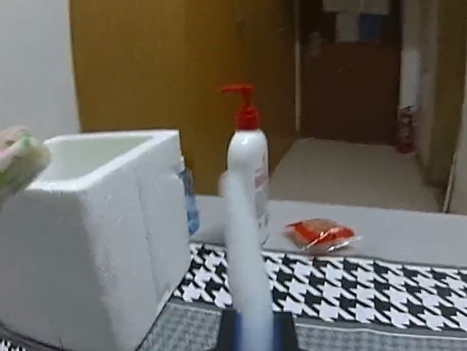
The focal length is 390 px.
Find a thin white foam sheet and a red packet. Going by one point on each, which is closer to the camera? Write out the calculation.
Thin white foam sheet: pixel (249, 259), depth ≈ 13.8 cm
Red packet: pixel (321, 234), depth ≈ 47.3 cm
Compare the depths: 13.8 < 47.3
Closer: thin white foam sheet
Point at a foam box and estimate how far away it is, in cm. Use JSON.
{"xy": [92, 234], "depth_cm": 25.3}
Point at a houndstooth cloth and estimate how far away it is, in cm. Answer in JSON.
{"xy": [444, 297], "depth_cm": 37.6}
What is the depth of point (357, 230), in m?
0.523
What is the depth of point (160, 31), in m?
1.390
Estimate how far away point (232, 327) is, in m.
0.108
